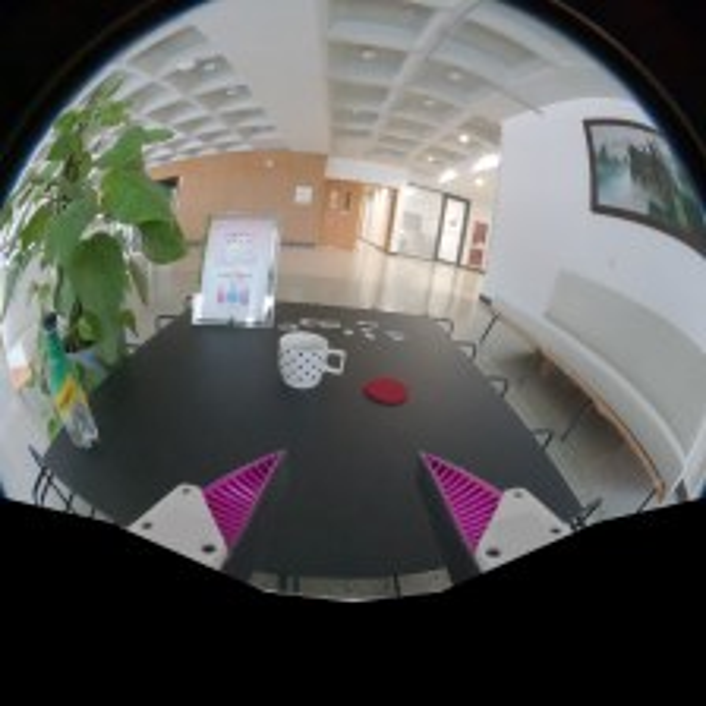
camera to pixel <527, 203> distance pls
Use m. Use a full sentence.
Pixel <527, 203> sits 2.372 m from the camera.

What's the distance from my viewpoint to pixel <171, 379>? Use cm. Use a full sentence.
From where the picture was taken, pixel <171, 379> is about 45.8 cm away.

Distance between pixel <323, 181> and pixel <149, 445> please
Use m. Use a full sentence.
As the crow flies, pixel <323, 181> to pixel <149, 445> is 7.896 m.

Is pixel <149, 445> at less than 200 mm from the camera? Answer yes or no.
No.

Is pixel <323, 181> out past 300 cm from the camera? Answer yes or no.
Yes.

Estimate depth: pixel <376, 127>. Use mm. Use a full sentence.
Looking through the camera, pixel <376, 127> is about 4071 mm away.

